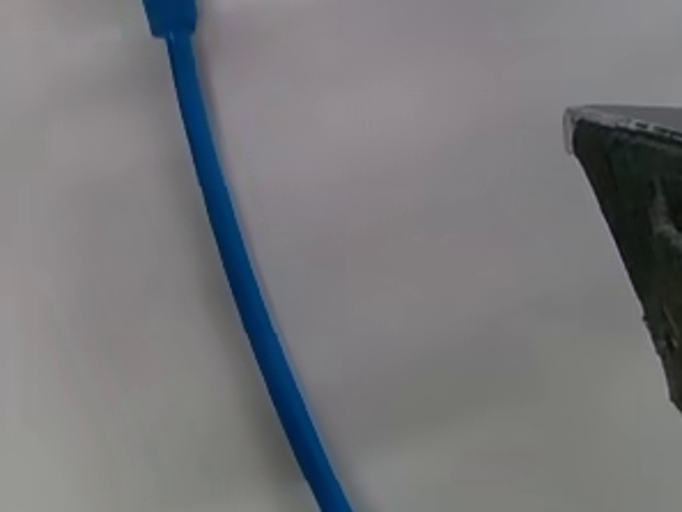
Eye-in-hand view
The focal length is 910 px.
Estimate how far the spot at pixel (145,106) lies from the spot at pixel (120,221) in the physical scene. (Unit: millimetres) A rough figure will do. Tell me briefly.
Answer:
About 24 millimetres, straight-line.
distance from camera to the spot at pixel (210,17) (millimetres)? A rough figure will do. Tell me briefly.
Answer:
Estimated at 182 millimetres.
The spot at pixel (63,30) — depth (millimetres)? A rough figure will do. Answer in a sentence.
Answer:
It's 181 millimetres away.
Which is closest to the camera between the spot at pixel (145,106) and the spot at pixel (669,129)? Tell me briefly.
Answer:
Looks like the spot at pixel (669,129).
camera to the spot at pixel (187,393) distance pls
(Unit: millimetres) A rough figure will do. Tell me briefly.
Answer:
Roughly 160 millimetres.
How far off is the spot at pixel (120,221) from whoever took this picture (millimetres)? A rough figure will do. Answer in a sentence.
Answer:
The camera is 170 millimetres from the spot at pixel (120,221).
the depth at the spot at pixel (42,88) (millimetres)? A rough figure will do. Answer in a sentence.
Answer:
It's about 178 millimetres away.
